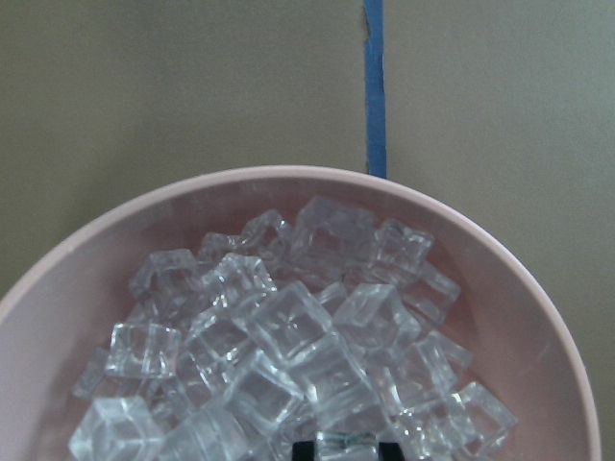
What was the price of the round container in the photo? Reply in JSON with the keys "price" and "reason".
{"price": null, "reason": "Can't tell; a photo of the container doesn't show what it cost."}
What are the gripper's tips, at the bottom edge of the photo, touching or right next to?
Clear, ice-like cubes
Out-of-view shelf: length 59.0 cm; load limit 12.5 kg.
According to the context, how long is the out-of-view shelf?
59.0 cm
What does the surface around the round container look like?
Plain greyish-beige, with a blue strip
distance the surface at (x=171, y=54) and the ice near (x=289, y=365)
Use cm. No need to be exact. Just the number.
16
